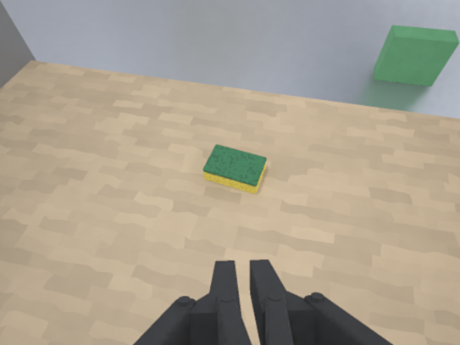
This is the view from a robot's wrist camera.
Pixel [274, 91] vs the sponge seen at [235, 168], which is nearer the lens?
the sponge seen at [235, 168]
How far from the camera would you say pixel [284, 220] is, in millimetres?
Looks like 432 millimetres.
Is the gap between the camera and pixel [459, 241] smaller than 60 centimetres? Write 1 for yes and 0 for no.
1
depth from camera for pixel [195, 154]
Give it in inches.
20.1 inches from the camera.
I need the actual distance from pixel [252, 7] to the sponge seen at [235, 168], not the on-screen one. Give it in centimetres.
It's about 210.7 centimetres.
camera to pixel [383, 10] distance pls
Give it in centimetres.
Close to 211.2 centimetres.
